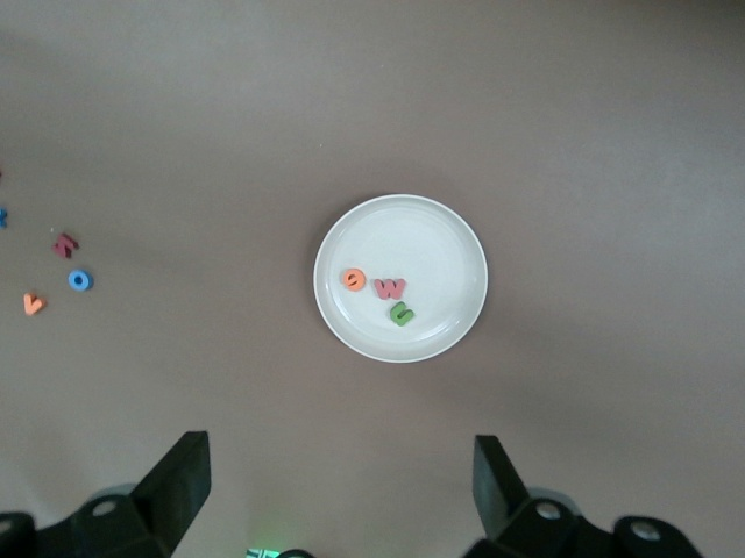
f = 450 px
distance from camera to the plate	51.9 cm
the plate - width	19.7 cm
